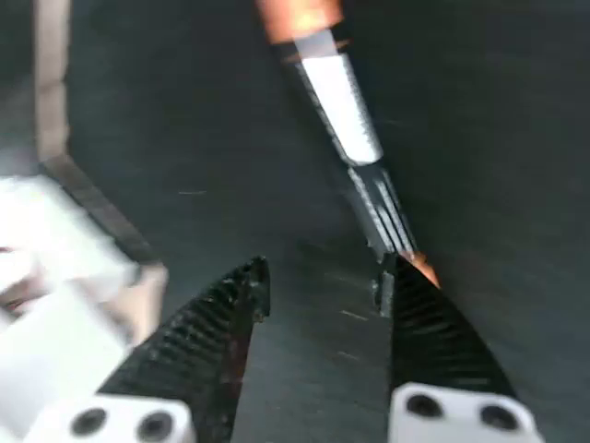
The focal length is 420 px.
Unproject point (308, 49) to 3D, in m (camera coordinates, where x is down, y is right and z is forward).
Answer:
(-0.046, 0.005, 0.117)

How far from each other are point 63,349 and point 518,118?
195 millimetres

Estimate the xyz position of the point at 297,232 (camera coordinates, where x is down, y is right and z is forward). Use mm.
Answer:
(6, 3, 153)

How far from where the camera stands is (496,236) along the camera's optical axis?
0.133 metres

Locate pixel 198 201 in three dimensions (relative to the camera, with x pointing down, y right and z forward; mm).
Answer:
(-5, -34, 157)

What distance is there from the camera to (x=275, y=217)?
15.2 centimetres

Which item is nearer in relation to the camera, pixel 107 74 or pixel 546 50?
pixel 546 50

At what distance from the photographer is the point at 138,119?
145 mm

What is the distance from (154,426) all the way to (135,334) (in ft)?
0.490

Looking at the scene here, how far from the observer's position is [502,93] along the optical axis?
0.110 metres

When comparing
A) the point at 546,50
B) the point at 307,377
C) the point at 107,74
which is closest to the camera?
the point at 546,50

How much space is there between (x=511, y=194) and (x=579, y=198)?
0.018 metres

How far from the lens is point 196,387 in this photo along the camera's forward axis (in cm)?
8.5

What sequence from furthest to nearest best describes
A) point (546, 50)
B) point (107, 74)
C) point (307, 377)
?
point (307, 377) → point (107, 74) → point (546, 50)

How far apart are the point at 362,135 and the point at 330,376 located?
0.389ft

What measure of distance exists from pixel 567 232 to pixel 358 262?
65 millimetres

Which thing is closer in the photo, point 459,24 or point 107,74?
point 459,24

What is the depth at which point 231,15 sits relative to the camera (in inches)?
4.65

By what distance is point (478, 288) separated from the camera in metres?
0.145

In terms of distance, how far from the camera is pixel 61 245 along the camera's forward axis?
6.85 inches

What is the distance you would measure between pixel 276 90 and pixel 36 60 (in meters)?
0.086

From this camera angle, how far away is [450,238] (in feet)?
0.451
